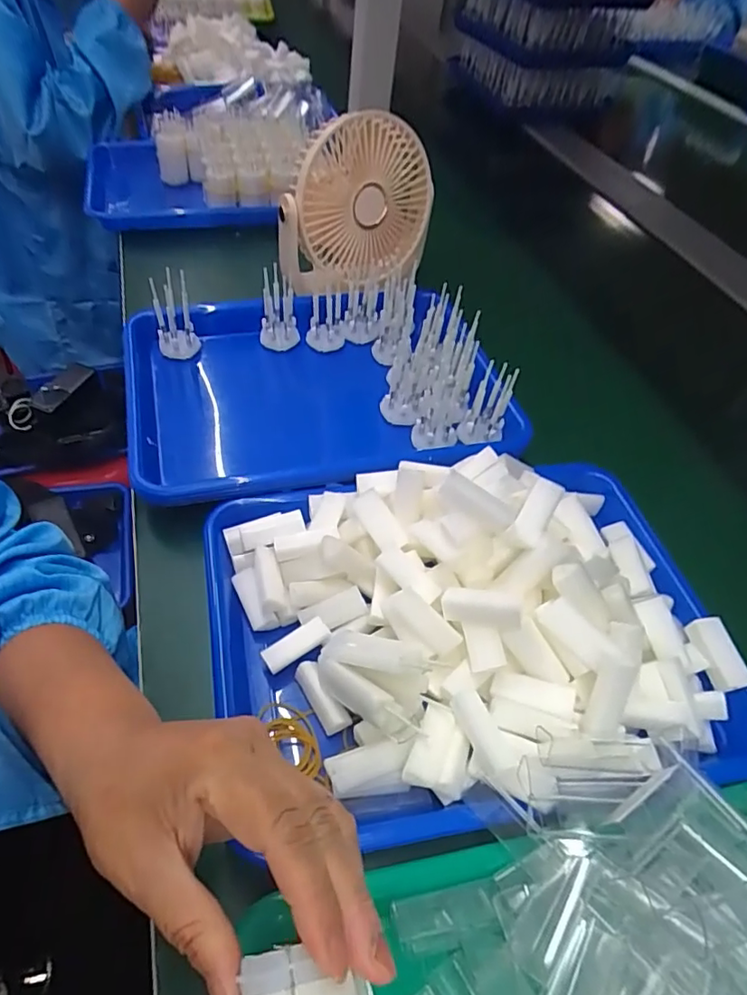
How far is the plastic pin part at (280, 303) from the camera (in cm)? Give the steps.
Edges: (274, 264), (273, 352)
True span ~ 8.7 cm
Apparent span = sqrt((274 - 273)**2 + (352 - 264)**2) = 88 px
Focal length ~ 550 px
Depth = focal length * true span / apparent span = 550 * 8.7 / 88 = 54.4 cm
